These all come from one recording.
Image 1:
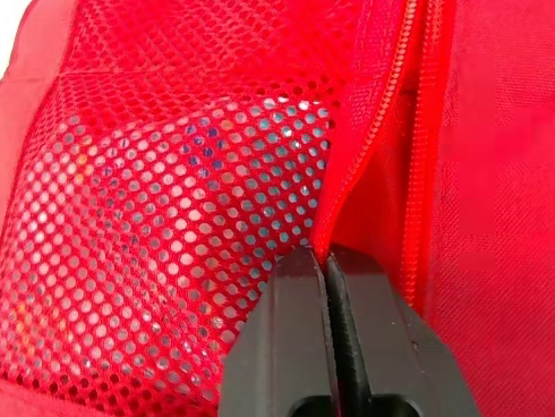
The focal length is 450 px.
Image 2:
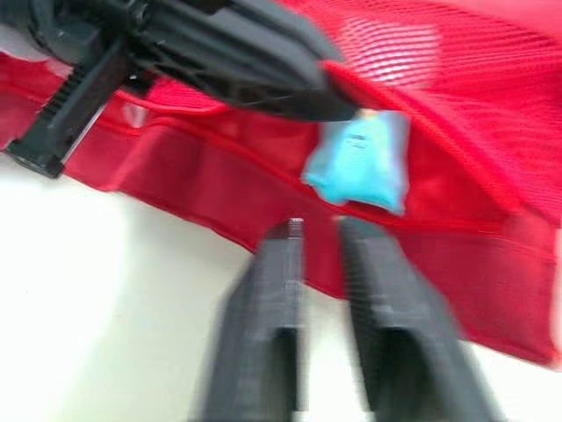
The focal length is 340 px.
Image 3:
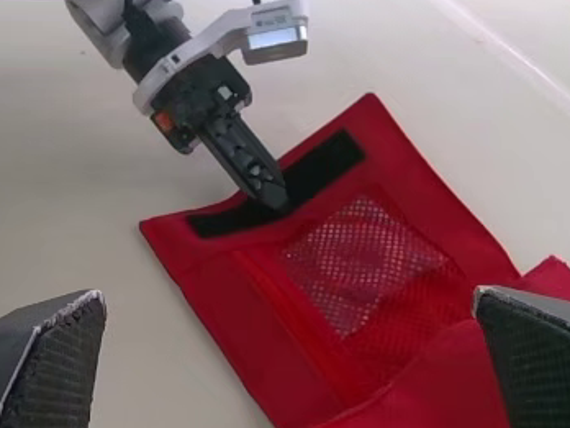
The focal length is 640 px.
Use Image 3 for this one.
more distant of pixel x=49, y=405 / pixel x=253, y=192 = pixel x=253, y=192
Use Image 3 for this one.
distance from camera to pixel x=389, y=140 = 0.416 metres
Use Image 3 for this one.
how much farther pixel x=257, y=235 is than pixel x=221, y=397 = 0.086 metres
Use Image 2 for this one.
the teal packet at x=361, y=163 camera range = 0.123 metres
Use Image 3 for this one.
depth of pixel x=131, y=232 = 0.387 metres
